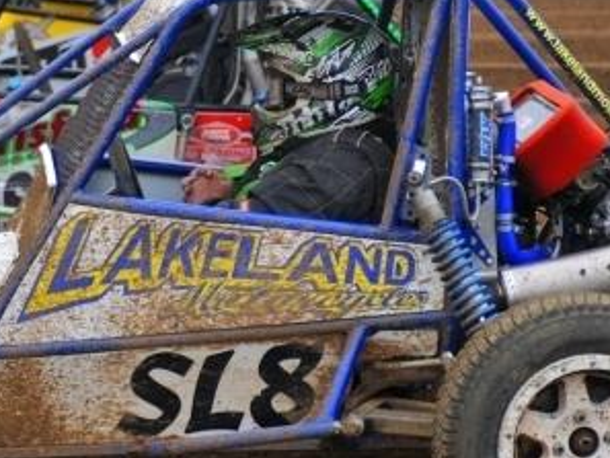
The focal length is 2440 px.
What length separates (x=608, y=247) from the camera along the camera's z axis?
21.2ft

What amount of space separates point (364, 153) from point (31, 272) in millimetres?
955

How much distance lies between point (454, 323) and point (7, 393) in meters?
1.16

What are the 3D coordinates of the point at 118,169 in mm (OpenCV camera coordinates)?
(-512, -163, 6674)

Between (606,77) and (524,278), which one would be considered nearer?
(524,278)

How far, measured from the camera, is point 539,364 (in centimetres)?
597

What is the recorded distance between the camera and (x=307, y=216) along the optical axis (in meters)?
6.35

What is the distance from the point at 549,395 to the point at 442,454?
320mm

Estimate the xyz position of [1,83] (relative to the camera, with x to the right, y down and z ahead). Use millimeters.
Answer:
(-1186, -569, 9462)

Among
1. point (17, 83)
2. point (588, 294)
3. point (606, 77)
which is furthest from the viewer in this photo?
point (606, 77)

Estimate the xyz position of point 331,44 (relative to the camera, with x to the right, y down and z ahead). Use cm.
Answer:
(7, -51, 671)

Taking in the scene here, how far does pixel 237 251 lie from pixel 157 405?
457 mm

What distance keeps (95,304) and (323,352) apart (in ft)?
1.98

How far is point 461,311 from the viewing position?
20.6 feet

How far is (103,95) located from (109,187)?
0.46m

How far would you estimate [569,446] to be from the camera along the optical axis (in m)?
6.06

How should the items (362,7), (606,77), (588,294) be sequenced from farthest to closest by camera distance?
(606,77), (362,7), (588,294)

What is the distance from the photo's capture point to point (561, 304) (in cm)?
604

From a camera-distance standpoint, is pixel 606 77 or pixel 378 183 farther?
pixel 606 77

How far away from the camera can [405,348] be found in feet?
20.8

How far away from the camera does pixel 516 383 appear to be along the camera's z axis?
5.96 m

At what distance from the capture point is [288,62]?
6.69m

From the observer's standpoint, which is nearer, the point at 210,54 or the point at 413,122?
the point at 413,122
